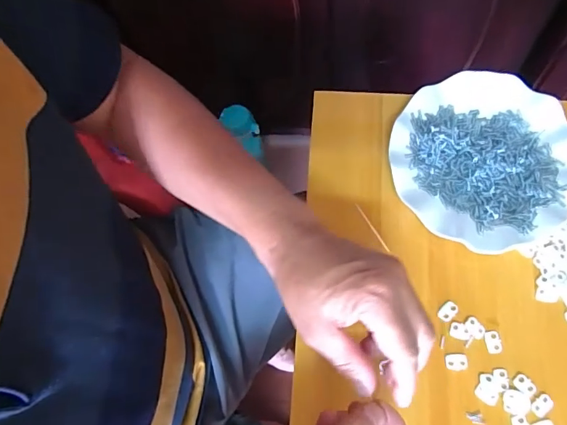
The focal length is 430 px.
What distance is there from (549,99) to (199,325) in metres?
0.43

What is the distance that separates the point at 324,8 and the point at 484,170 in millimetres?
382

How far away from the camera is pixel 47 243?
0.27 meters

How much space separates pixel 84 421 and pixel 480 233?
0.35 metres

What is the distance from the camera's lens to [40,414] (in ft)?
0.82

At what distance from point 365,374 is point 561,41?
2.026ft

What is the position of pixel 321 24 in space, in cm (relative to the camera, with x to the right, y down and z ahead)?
(6.1, -28.3, 67.4)

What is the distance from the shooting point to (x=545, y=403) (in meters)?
0.34

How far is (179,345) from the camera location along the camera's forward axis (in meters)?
0.40

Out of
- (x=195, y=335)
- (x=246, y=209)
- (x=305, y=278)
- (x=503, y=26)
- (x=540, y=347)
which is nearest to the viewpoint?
(x=305, y=278)

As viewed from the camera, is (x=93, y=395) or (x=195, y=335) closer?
(x=93, y=395)

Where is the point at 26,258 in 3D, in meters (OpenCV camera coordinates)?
(-0.138, 0.026, 0.246)

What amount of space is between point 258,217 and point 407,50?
0.50 meters

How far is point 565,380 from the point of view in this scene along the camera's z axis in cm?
34.6

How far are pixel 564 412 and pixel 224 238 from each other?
0.37 metres

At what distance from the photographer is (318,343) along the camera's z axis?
0.935ft

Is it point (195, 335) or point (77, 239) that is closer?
point (77, 239)

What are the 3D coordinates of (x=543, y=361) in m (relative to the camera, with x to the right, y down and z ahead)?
(0.233, 0.134, 0.353)

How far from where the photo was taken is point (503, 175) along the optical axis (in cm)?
40.3

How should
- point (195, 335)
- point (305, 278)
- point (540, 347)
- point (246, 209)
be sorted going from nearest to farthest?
point (305, 278) < point (246, 209) < point (540, 347) < point (195, 335)

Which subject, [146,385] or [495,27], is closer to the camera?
[146,385]

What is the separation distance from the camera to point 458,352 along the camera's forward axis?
1.190 feet

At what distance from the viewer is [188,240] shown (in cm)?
49.1
